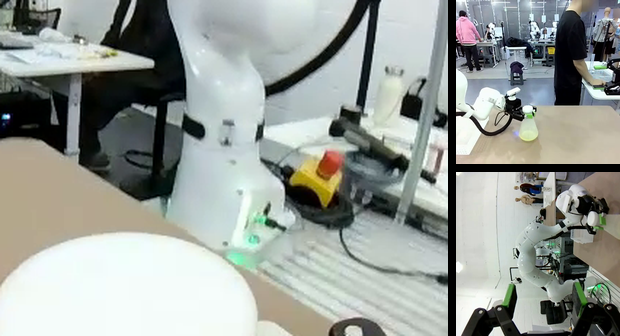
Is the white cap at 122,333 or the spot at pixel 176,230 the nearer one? The white cap at 122,333.
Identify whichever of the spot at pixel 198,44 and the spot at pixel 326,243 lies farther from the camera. The spot at pixel 326,243.
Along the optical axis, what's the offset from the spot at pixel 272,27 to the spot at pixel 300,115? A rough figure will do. 234 centimetres.
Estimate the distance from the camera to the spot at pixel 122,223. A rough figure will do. 52 centimetres.
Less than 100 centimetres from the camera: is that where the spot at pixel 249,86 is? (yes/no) Yes.
